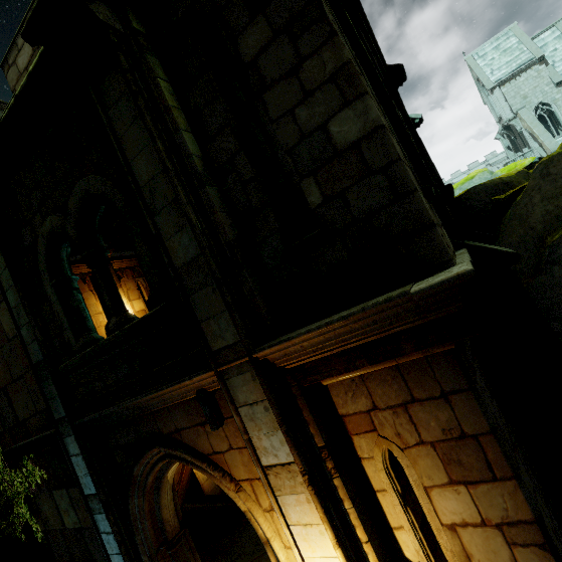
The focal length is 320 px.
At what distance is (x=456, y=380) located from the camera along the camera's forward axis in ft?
8.99

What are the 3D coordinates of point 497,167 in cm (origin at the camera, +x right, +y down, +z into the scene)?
(4520, -2373, 6640)

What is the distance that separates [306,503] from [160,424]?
2.21 metres

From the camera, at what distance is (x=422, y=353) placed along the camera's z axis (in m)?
2.83

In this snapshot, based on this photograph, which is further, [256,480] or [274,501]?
[256,480]

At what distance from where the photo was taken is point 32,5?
6.45 metres

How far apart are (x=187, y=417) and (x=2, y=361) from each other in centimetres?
499

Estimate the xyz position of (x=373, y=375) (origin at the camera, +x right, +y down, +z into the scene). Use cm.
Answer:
(89, 90, 308)

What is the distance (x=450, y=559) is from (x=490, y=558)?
0.34 m

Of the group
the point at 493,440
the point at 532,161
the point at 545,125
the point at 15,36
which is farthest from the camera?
the point at 545,125

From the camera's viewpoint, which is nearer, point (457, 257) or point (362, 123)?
point (362, 123)

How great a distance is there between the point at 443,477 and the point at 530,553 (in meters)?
0.81

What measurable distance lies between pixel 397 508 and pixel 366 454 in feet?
1.85

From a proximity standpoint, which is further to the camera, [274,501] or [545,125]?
[545,125]

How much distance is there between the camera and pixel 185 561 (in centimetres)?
504

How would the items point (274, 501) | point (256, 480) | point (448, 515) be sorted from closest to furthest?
point (448, 515) < point (274, 501) < point (256, 480)

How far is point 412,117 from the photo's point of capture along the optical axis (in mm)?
10546

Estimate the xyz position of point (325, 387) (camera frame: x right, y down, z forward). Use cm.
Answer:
(46, 111, 336)

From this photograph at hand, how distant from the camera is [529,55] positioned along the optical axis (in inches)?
1340

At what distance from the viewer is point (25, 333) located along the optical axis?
5.36m

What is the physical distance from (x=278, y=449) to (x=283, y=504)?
603mm

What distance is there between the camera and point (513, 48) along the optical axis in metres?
35.3

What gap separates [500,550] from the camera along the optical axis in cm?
279
